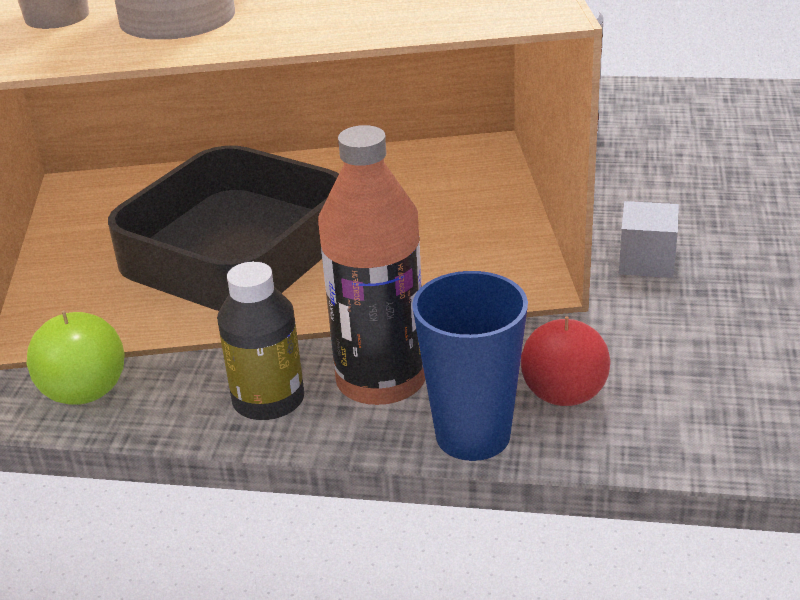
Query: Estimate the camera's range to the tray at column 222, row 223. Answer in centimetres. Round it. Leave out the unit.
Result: 103
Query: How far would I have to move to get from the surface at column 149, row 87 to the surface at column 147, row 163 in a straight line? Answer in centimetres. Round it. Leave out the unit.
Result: 8
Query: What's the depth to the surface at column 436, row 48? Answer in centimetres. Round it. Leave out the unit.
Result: 77
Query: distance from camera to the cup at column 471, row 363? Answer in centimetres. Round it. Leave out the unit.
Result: 72
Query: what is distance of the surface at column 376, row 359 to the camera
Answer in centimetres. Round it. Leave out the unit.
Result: 81
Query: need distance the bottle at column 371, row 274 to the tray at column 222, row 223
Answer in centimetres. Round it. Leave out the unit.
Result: 30
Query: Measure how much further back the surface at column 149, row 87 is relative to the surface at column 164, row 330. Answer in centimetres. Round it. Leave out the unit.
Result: 18
